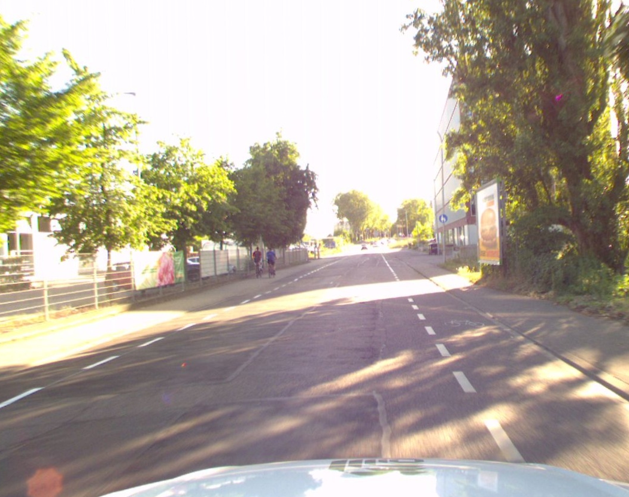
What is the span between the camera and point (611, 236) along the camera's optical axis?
62.9 ft

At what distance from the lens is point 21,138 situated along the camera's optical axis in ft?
36.3

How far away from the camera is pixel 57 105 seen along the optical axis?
12231 millimetres

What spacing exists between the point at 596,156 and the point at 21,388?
1850cm

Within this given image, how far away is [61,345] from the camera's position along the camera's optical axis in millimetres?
11997

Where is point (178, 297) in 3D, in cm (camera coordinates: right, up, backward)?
(-520, -188, -2342)

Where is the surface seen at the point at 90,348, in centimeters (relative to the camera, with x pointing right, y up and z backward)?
(-425, -189, -1173)

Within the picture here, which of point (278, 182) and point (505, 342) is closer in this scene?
point (505, 342)

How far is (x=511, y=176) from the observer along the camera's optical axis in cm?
2033

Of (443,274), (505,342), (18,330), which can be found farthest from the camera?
(443,274)

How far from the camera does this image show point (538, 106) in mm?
18029

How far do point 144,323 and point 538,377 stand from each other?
37.0 ft

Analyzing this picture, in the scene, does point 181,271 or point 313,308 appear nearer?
point 313,308

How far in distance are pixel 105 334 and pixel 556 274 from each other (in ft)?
35.6

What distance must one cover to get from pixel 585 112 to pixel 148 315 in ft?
48.0

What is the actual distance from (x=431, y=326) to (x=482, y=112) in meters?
13.4

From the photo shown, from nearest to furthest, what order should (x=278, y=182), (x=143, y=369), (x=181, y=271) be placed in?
(x=143, y=369) < (x=181, y=271) < (x=278, y=182)

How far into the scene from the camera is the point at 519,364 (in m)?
7.09

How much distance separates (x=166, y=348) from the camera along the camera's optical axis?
10.2 metres

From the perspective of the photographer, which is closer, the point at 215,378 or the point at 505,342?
the point at 215,378

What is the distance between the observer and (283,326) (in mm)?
11726

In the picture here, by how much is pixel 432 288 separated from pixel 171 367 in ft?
50.6

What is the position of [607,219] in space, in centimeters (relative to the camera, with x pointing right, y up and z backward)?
(1017, 98, -1915)
